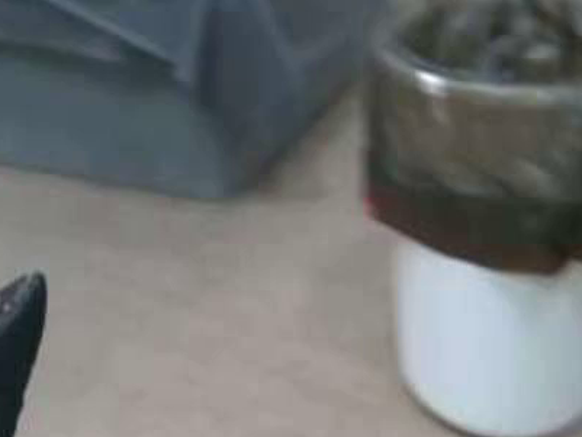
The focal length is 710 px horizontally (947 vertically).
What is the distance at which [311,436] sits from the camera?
0.665 metres

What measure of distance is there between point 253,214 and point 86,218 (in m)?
0.251

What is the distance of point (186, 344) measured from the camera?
31.28 inches

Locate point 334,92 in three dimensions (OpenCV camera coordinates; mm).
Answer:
(80, -170, 1344)

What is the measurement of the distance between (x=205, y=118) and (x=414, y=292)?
0.455 metres

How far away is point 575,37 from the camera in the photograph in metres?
0.709

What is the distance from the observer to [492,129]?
535 mm

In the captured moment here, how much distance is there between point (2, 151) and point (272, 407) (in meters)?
0.752

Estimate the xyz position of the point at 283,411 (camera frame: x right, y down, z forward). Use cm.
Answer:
(-0.6, 14.4, 69.8)

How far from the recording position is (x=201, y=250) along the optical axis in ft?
3.166

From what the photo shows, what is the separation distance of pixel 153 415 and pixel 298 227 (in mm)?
354

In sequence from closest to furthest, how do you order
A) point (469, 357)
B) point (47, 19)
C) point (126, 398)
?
point (469, 357) < point (126, 398) < point (47, 19)

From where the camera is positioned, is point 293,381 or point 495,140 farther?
point 293,381

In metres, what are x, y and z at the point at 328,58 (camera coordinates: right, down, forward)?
(0.062, -0.194, 1.212)

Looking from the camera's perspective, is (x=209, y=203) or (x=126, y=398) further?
(x=209, y=203)

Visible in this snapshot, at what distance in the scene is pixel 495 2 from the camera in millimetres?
727

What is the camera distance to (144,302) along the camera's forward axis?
2.846 feet

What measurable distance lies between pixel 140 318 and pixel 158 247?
14.8cm

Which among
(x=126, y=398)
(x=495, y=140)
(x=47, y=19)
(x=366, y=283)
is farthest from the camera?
(x=47, y=19)

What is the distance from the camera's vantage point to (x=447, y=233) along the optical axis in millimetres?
588

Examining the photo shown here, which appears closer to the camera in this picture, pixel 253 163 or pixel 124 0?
pixel 124 0

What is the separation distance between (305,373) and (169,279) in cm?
24.5

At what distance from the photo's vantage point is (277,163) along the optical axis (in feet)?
3.831
